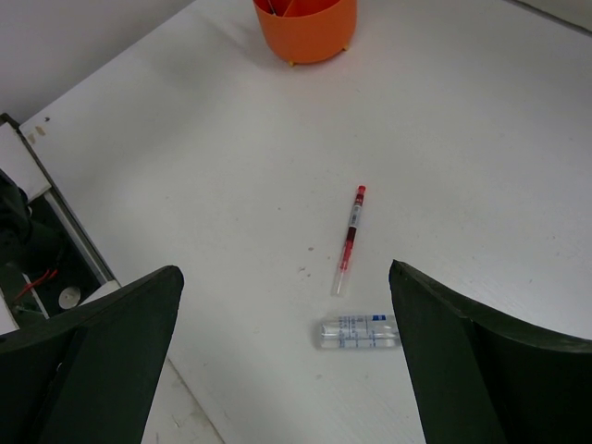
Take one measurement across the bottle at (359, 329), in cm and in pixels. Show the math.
True size ≈ 3.2 cm
Edge pixels: (359, 316), (360, 347)
Apparent size = √((360 − 359)² + (347 − 316)²) = 31 px
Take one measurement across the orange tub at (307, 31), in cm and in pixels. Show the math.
True size ≈ 13.0 cm
Edge pixels: (264, 32), (352, 32)
Apparent size = 352 − 264 = 88 px
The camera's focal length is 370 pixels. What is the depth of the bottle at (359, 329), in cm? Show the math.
Distance from the camera = focal length × true size / apparent size = 370 × 3.2 / 31 = 38.2 cm
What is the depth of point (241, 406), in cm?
38.0
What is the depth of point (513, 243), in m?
0.402
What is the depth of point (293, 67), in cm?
57.1
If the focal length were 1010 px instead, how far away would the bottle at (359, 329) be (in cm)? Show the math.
Distance from the camera = focal length × true size / apparent size = 1010 × 3.2 / 31 = 104.3 cm
